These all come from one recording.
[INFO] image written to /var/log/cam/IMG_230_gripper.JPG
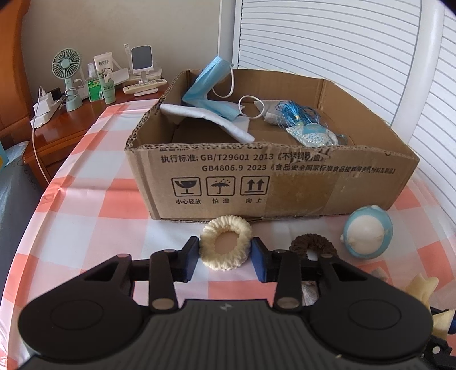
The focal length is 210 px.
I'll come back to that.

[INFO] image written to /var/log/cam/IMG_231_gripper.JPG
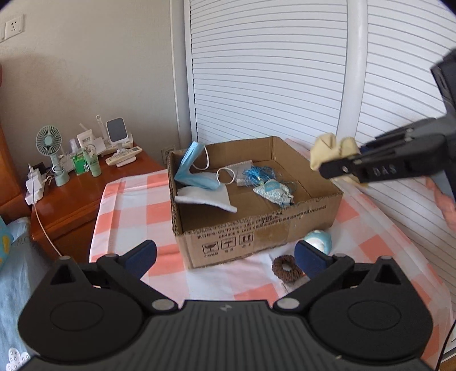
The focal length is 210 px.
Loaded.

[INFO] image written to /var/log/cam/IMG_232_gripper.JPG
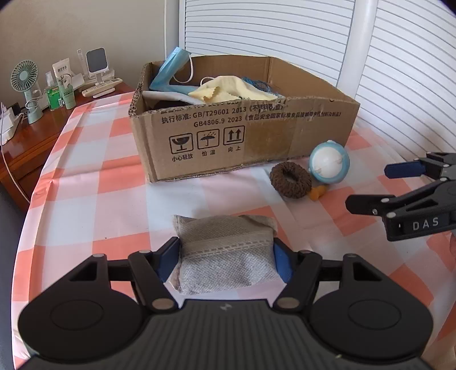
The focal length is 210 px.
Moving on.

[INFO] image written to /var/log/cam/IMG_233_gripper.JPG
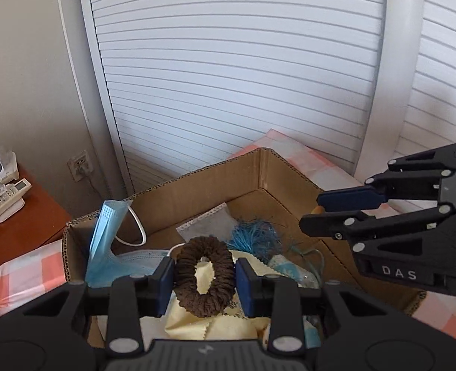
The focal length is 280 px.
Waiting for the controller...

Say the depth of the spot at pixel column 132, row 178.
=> About 0.946 m.
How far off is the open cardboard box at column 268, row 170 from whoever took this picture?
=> About 0.341 m.
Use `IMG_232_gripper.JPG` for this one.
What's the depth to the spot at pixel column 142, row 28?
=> About 0.646 m.
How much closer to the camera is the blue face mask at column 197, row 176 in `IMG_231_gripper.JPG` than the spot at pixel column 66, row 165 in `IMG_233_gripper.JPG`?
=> 0.378 m.
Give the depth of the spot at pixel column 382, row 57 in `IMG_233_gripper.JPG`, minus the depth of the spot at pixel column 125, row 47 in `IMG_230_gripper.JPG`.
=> -0.258 m.
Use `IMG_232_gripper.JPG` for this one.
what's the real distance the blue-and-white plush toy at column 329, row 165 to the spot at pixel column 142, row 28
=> About 0.916 m.
